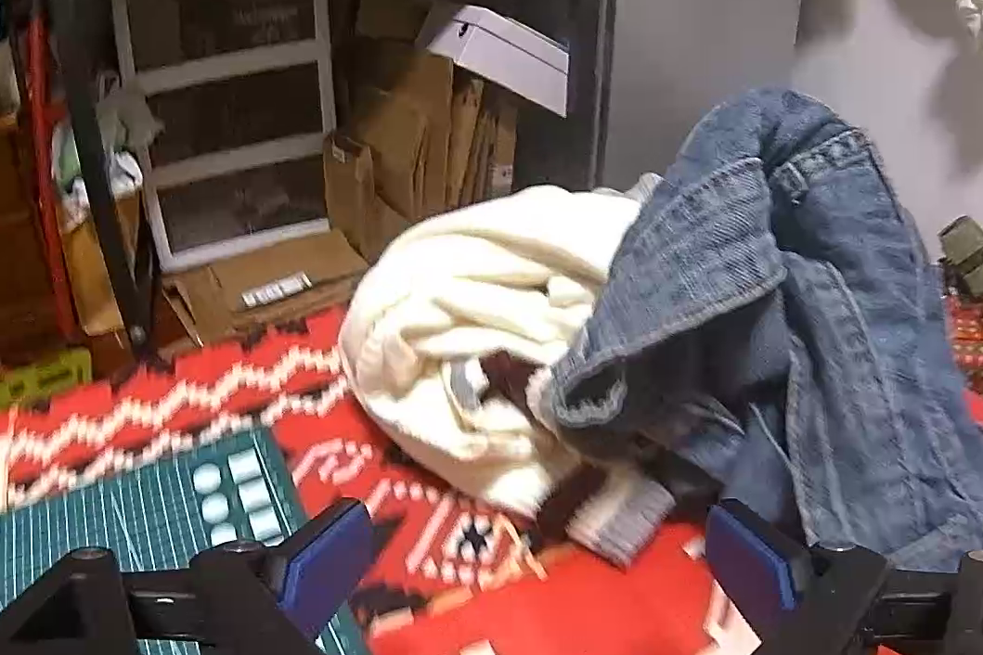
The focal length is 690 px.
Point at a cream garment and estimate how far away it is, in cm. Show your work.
Position in the image: (508, 275)
Edge pixels: (440, 475), (507, 198)
Size in the image = √((507 - 440)² + (475 - 198)²) = 285 px
True size ≈ 11.8 cm
Distance = focal length × true size / size in the image = 690 × 11.8 / 285 = 28.6 cm
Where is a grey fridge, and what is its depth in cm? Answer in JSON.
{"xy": [699, 15], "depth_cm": 125.9}
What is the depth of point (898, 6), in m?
1.185
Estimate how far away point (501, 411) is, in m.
0.269
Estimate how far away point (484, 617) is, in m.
0.238
